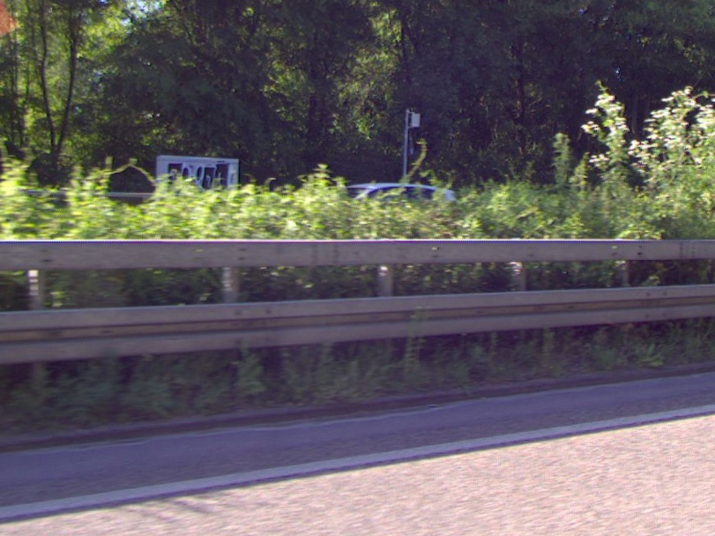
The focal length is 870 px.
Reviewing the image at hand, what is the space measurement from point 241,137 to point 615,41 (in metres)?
12.8

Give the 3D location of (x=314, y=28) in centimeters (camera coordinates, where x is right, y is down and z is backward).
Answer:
(-127, -676, -2518)

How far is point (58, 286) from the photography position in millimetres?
5981

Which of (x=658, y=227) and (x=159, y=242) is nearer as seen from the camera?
(x=159, y=242)

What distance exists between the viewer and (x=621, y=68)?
3162cm

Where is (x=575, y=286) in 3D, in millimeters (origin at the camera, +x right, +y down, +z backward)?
(1917, 152, -7587)

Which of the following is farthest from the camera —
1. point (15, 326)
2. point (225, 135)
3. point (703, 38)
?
point (703, 38)

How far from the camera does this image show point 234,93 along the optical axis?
85.3 ft

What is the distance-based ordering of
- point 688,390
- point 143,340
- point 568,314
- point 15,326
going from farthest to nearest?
point 568,314, point 688,390, point 143,340, point 15,326

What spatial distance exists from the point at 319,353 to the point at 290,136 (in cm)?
2058

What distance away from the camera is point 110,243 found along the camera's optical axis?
5875 mm

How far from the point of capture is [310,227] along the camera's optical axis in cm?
712

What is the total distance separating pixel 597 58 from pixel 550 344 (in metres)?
22.4

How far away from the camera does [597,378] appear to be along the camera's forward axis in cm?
744

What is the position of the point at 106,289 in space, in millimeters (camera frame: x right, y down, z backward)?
(-1801, 140, -6339)

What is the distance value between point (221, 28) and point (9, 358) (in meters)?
19.1

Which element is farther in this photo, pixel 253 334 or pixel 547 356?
pixel 547 356

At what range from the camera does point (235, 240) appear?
6.31 meters

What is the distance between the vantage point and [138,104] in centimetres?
2355

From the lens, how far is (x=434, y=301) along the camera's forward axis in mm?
6899

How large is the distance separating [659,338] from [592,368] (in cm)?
122

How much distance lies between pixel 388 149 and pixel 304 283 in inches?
975

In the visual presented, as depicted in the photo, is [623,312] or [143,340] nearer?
[143,340]
